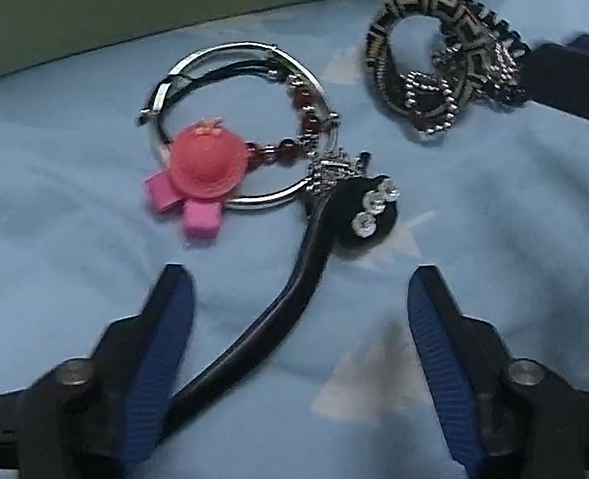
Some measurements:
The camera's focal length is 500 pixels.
1. What's the 3D distance the spot at (x=348, y=399) to the spot at (x=136, y=91)? Measure in millimeters. A rough figure will do. Format: JSON
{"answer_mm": 125}
2. Tell me the distance between the camera and the spot at (x=211, y=305). Measure in millimeters. A rough figure will do. Format: JSON
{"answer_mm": 143}
3. Camera-to-spot at (x=45, y=124) range? Measure in millimeters. A rough figure will do. Format: JSON
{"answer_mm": 156}
